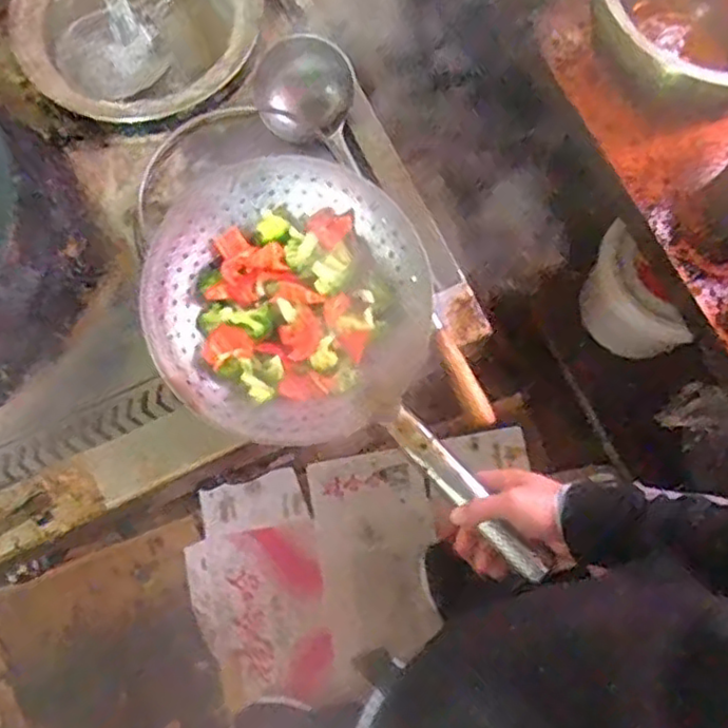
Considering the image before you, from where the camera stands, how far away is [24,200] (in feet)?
2.58

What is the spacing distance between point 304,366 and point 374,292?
10.8 centimetres

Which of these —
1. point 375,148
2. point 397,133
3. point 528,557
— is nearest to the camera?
point 528,557

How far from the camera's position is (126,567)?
145.6cm

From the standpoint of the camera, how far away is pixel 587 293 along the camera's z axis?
1213 mm

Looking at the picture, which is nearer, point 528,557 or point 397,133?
point 528,557

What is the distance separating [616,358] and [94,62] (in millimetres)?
952

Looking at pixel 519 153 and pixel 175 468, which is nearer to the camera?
pixel 175 468

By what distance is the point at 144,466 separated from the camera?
76.1 centimetres

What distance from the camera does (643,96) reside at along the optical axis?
81.3 cm

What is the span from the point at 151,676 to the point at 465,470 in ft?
3.39

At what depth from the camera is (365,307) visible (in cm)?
75.4

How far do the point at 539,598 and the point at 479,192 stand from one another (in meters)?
0.92

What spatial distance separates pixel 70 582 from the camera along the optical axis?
1.45 meters

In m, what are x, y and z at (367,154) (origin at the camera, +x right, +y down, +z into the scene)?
(0.005, -0.256, 0.866)

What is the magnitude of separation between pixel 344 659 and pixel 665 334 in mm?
882

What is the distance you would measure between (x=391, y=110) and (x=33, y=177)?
2.481 ft

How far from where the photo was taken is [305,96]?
845mm

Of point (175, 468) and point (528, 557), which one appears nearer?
point (528, 557)

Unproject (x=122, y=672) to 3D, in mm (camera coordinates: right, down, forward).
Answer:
(-485, 621, 1426)

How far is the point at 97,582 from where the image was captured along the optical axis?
1453mm

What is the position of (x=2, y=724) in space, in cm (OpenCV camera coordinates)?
(-71.9, 71.7, 141.1)

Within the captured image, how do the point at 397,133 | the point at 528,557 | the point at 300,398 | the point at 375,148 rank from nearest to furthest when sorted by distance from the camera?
the point at 528,557
the point at 300,398
the point at 375,148
the point at 397,133
